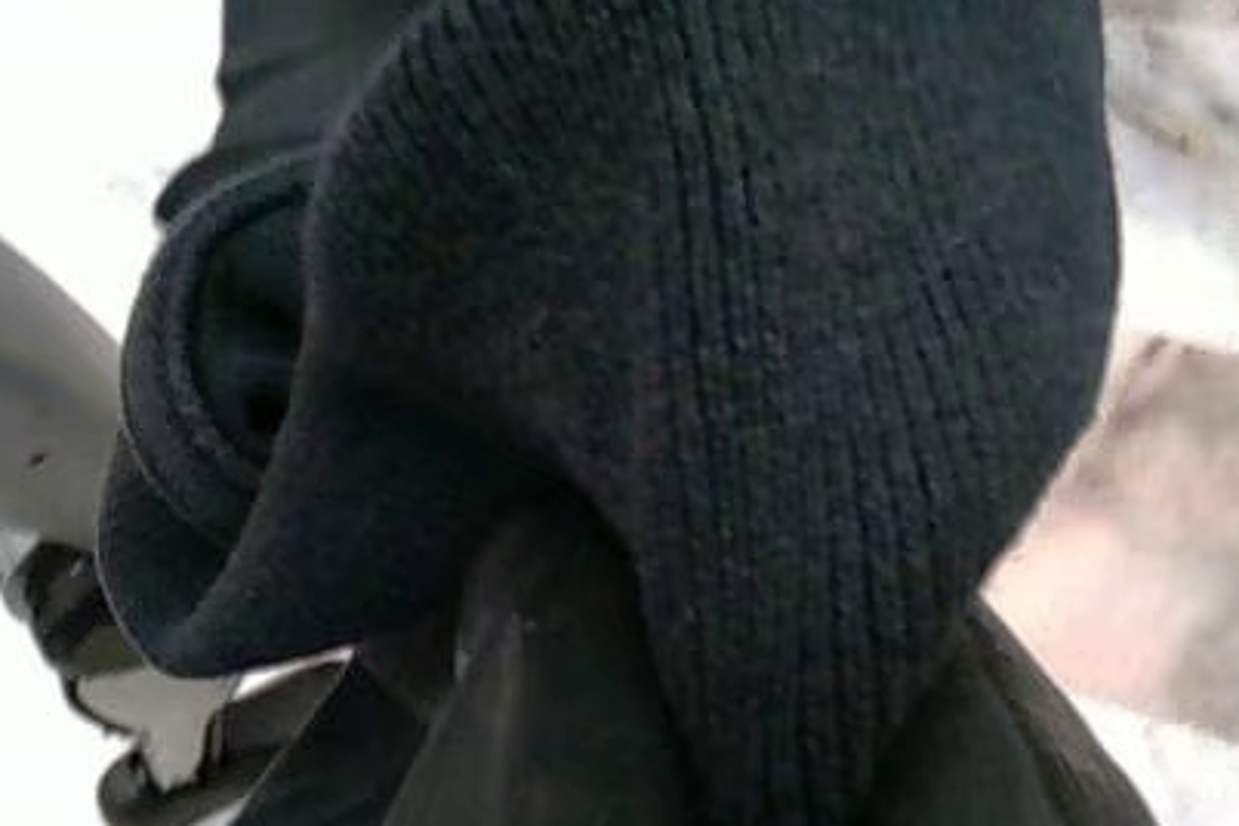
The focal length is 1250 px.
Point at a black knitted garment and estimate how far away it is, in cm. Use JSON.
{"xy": [716, 214], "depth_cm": 6.0}
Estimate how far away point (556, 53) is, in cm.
6.2
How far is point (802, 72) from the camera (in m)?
0.06
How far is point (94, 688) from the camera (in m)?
0.52
